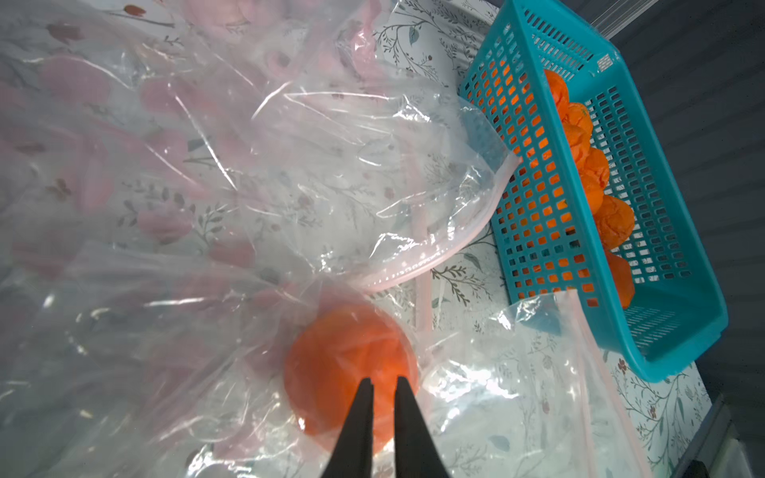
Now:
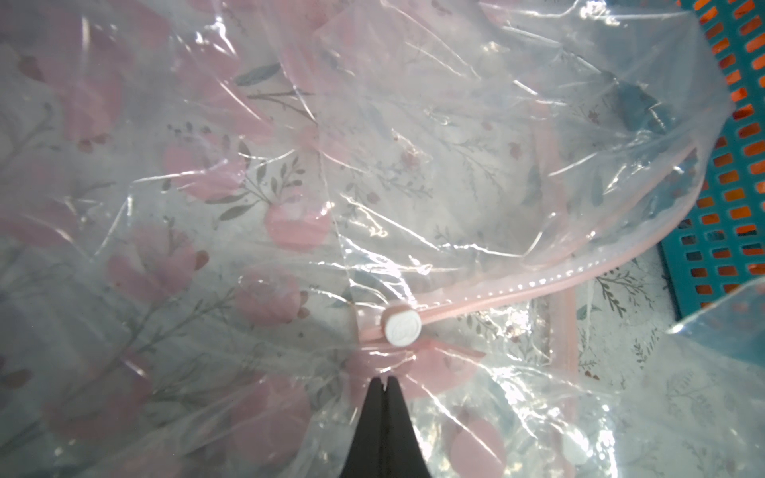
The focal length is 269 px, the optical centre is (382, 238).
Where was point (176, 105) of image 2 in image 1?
[130, 168]
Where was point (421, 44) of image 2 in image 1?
[318, 121]
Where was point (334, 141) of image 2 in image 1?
[249, 189]
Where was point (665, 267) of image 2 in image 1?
[502, 271]
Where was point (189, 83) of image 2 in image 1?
[140, 153]
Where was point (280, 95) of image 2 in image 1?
[207, 159]
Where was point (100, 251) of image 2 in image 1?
[72, 267]
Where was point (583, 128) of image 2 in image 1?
[441, 176]
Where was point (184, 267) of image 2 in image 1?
[134, 276]
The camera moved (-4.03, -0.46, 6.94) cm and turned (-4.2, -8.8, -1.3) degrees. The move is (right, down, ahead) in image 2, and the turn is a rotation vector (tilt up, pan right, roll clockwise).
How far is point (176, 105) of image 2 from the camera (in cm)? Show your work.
In image 1: (130, 168)
Lens distortion: small, but non-square pixels can throw off triangulation
Estimated depth ≈ 10.7 cm
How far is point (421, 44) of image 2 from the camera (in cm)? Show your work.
In image 1: (318, 121)
Lens distortion: small, but non-square pixels can throw off triangulation
Estimated depth ≈ 15.8 cm
